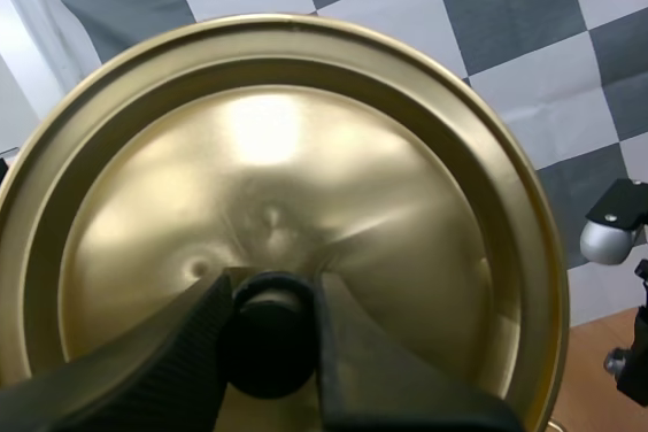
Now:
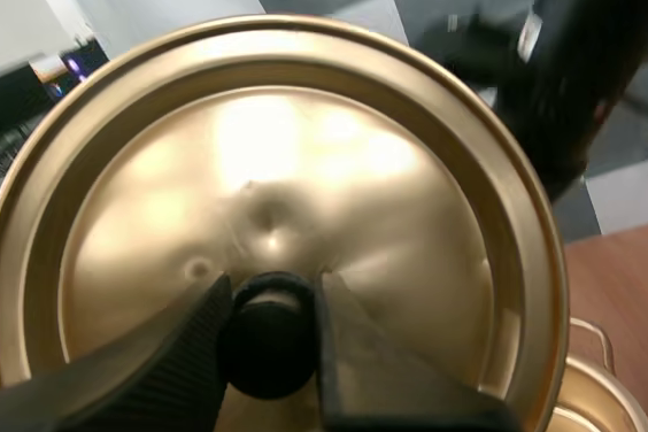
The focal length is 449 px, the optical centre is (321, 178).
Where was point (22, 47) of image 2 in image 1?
out of view
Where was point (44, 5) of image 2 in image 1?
[23, 102]
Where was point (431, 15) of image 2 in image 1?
hidden
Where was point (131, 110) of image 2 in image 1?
moved
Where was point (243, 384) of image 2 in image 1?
on the gripper
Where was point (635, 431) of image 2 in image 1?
out of view
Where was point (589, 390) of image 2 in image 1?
out of view
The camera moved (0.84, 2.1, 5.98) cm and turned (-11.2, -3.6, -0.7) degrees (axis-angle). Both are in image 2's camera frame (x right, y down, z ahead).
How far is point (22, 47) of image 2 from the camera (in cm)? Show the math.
In image 1: out of view, so can't triangulate
Depth ≈ 400.6 cm
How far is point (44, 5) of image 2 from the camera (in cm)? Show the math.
In image 1: (23, 102)
Lens distortion: small
With the camera's turn undone = (23, 102) rotated by (11.2, 3.6, 0.7) degrees = (49, 9)
Disparity in x = 49 - 44 = 5 px, too small to triangulate
Depth ≈ 381.3 cm
